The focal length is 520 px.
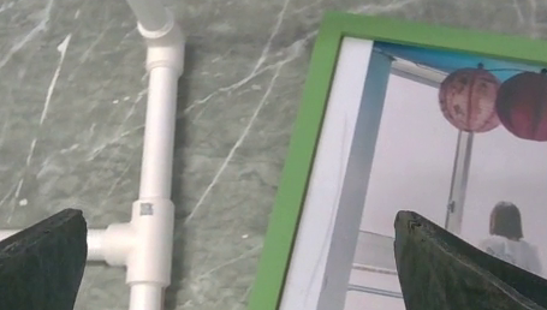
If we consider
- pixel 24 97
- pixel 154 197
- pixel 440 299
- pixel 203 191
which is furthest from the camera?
pixel 24 97

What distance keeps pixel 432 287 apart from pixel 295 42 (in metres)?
0.39

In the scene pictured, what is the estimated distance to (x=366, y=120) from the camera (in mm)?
439

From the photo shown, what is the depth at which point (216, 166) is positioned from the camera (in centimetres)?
44.8

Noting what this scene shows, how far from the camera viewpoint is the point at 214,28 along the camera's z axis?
0.50 m

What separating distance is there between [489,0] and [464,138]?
147mm

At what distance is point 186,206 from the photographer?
0.44 m

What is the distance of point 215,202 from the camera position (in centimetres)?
43.5

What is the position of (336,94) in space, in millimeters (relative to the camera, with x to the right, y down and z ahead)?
(53, -52, 449)

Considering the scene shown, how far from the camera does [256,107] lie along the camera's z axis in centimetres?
46.5

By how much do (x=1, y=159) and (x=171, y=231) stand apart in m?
0.19

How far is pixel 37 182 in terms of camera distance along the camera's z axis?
45.9 cm

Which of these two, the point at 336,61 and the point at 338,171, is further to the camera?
the point at 336,61

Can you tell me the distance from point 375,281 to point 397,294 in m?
0.02

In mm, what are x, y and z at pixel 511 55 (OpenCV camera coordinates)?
(202, -84, 448)

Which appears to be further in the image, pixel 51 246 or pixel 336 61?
pixel 336 61

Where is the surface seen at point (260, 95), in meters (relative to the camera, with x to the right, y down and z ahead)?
(-0.012, -0.053, 0.468)

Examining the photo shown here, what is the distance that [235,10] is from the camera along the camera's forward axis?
1.662 ft

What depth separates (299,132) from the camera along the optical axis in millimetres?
432

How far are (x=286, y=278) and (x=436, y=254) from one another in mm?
292

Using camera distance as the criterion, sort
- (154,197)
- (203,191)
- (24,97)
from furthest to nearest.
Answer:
(24,97)
(203,191)
(154,197)

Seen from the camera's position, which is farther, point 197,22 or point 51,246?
point 197,22

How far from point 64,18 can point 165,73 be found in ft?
0.50
